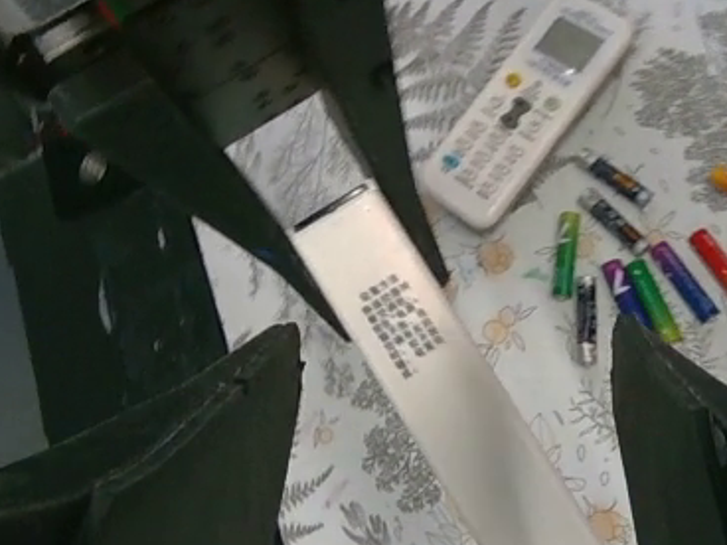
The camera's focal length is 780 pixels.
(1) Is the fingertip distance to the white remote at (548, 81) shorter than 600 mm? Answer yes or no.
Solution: yes
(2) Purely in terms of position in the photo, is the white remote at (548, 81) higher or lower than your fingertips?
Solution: higher
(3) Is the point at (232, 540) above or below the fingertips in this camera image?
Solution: below
